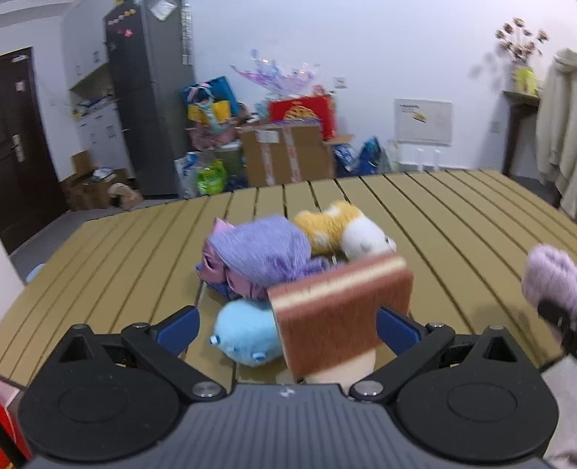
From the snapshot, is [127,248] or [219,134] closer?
[127,248]

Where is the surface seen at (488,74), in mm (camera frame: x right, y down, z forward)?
(1437, -1163, 1358)

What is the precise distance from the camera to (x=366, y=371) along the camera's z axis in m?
0.193

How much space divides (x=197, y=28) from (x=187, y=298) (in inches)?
98.98

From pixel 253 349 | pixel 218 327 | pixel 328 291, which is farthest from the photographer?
pixel 218 327

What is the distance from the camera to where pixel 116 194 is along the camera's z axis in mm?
2168

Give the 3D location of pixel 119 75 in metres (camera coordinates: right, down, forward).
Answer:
(-1.381, -1.316, 1.695)

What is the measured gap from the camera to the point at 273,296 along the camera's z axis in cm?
17.3

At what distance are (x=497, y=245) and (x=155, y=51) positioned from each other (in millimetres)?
2316

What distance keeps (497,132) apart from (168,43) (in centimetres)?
264.8

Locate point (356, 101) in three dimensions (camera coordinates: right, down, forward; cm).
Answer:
(50.2, -98.0, 184.3)

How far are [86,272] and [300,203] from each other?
0.446m

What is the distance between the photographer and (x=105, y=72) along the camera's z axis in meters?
2.146

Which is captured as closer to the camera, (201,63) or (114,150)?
(201,63)

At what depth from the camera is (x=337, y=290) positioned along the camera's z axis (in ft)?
0.562

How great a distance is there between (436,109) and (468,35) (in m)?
0.670

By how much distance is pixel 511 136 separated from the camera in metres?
1.444

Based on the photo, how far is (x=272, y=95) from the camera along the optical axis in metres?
1.885

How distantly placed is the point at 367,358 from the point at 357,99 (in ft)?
6.612

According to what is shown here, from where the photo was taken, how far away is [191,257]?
0.421 meters

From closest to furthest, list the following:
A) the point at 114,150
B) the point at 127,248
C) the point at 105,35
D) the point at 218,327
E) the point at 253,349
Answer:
1. the point at 253,349
2. the point at 218,327
3. the point at 127,248
4. the point at 105,35
5. the point at 114,150

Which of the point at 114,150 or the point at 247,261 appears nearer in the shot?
the point at 247,261

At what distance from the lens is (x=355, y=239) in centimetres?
32.2
